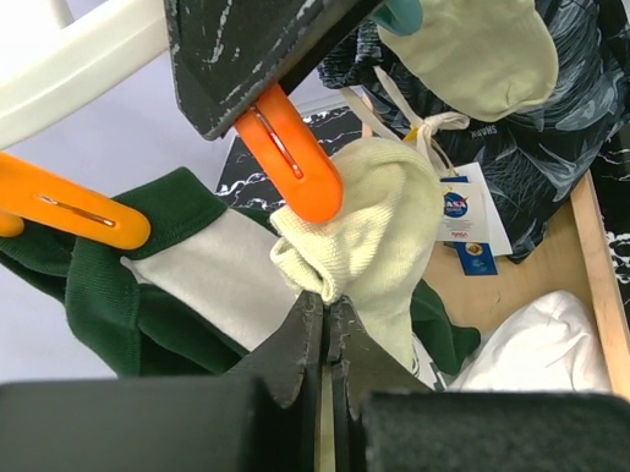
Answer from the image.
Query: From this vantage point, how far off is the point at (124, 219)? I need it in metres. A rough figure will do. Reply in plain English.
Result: In camera coordinates, the point at (124, 219) has a depth of 0.18 m.
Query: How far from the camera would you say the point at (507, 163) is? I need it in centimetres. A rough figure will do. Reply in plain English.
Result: The range from the camera to the point at (507, 163) is 38 cm.
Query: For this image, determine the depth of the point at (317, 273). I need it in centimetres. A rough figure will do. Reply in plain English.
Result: The distance between the lens and the point at (317, 273) is 14 cm.
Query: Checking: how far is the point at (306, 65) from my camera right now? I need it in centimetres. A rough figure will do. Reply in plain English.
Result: Looking through the camera, the point at (306, 65) is about 12 cm away.
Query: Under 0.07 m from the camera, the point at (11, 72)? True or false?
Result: false
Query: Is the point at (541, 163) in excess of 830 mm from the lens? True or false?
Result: false
